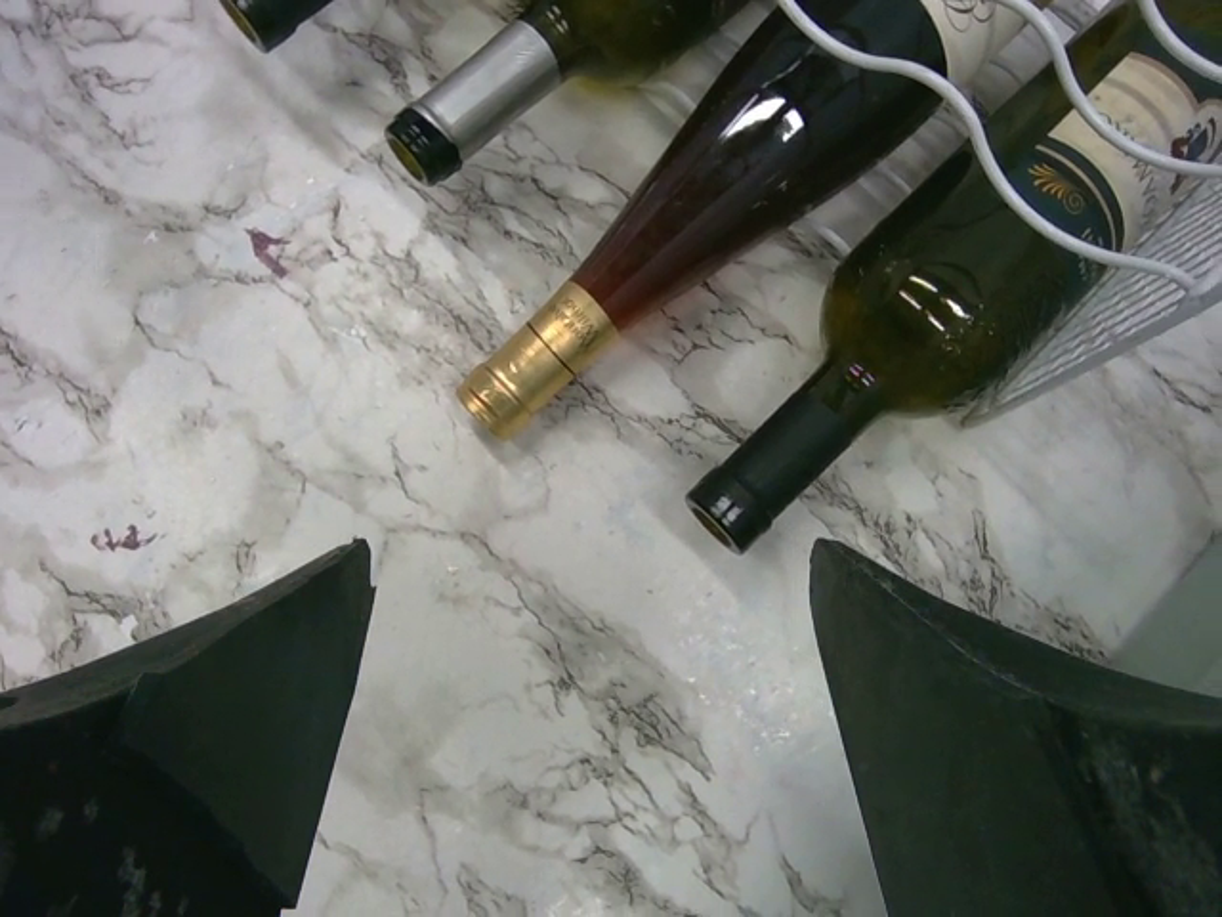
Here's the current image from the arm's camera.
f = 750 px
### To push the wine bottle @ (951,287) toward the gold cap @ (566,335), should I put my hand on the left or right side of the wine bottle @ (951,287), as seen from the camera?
right

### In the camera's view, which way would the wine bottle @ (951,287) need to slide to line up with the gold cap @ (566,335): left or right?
left

